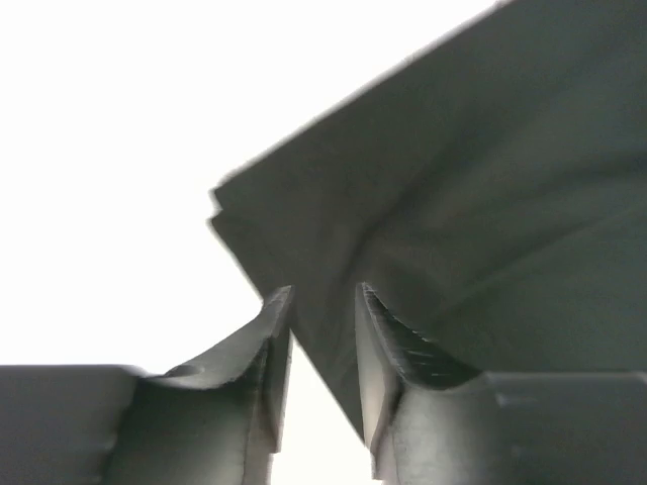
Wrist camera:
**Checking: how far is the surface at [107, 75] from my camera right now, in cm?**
21.4 centimetres.

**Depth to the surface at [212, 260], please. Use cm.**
23.3 centimetres.

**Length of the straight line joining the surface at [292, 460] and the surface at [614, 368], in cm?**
20.0 centimetres.

